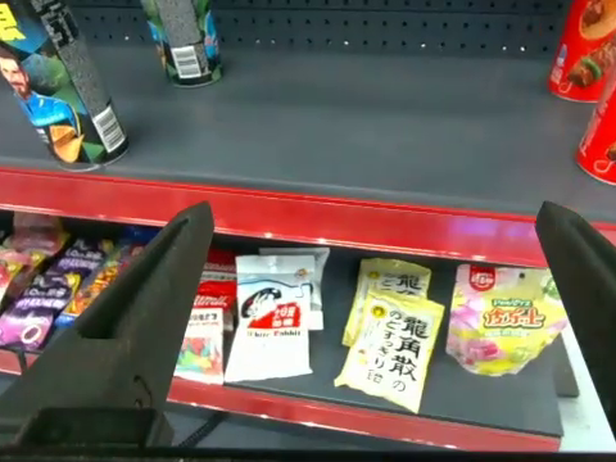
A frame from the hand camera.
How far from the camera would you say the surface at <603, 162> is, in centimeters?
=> About 32.1 centimeters from the camera.
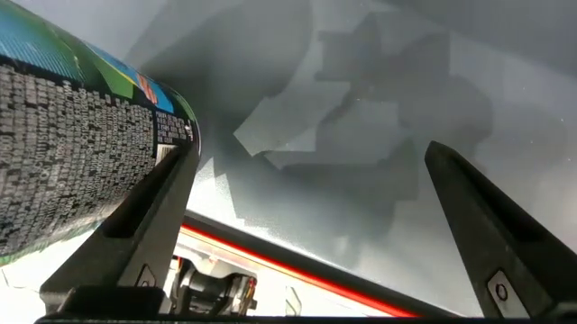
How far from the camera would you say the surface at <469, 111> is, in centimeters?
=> About 15.5 centimeters from the camera.
